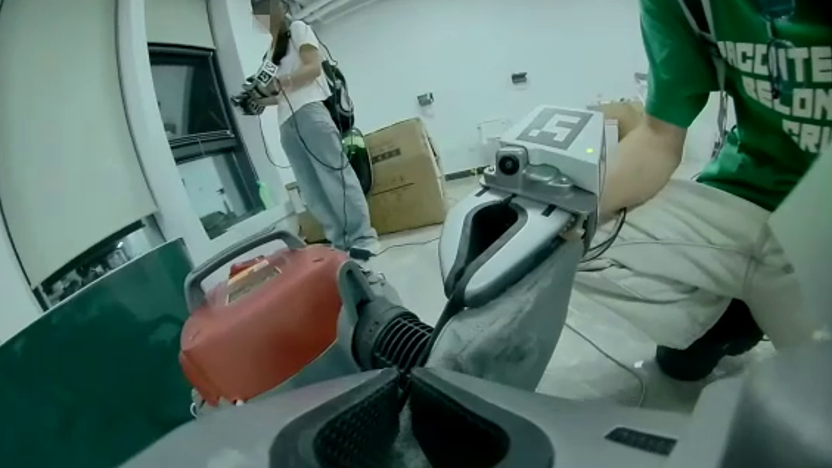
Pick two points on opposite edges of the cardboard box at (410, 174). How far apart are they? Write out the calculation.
Actual size ~ 41.5 cm
Opposite edges: (373, 181), (440, 169)
Size in pixels = sqrt((440 - 373)**2 + (181 - 169)**2) = 68 px
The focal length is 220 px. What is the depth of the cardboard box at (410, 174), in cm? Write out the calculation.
Distance from the camera = focal length * actual size / size in pixels = 220 * 41.5 / 68 = 134.3 cm
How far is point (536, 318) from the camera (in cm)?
13.5
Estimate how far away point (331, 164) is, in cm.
103.1
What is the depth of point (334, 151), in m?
1.01
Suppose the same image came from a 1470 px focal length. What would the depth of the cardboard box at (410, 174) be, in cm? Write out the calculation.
Distance from the camera = focal length * actual size / size in pixels = 1470 * 41.5 / 68 = 897.1 cm
